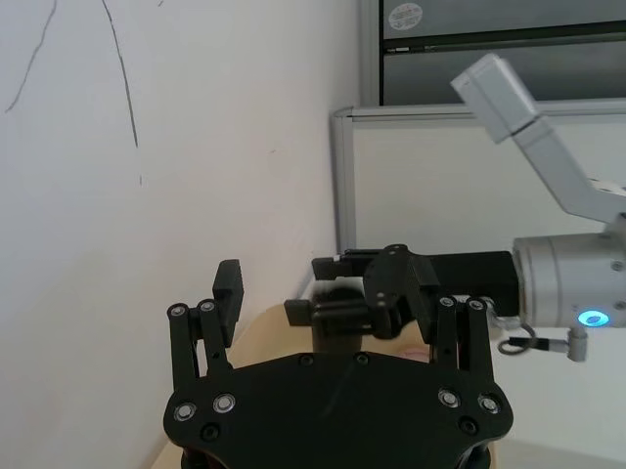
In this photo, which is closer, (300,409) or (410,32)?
(300,409)

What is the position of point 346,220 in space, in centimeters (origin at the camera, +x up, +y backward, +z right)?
(3.4, -84.6, 7.6)

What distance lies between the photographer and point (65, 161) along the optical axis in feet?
0.730

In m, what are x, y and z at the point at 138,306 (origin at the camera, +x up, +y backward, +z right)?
(-0.055, -0.299, -0.136)

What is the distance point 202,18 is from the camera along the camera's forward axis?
0.323m

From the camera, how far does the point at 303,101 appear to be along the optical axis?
1.905 feet

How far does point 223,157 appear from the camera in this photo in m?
0.387

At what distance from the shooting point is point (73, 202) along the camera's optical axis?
0.233m

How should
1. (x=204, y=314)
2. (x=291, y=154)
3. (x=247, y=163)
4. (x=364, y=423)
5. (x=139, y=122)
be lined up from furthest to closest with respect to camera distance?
(x=291, y=154), (x=247, y=163), (x=139, y=122), (x=204, y=314), (x=364, y=423)

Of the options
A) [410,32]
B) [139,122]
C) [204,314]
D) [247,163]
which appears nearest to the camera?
[204,314]

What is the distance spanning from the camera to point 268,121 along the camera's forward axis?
0.474 metres

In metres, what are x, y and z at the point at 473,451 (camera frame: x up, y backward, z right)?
(-0.056, -0.098, 0.041)

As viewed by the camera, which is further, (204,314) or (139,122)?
(139,122)

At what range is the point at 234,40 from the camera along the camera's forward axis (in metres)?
0.373

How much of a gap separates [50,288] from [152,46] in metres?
0.179

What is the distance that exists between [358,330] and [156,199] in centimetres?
18.5

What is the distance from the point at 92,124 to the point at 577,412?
895mm

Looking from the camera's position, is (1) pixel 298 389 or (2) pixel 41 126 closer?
(1) pixel 298 389

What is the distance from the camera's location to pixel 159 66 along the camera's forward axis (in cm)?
28.4

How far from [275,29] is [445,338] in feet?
1.429

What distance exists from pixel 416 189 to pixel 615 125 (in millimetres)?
340

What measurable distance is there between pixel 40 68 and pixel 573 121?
0.744 metres

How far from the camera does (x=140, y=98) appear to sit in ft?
0.887
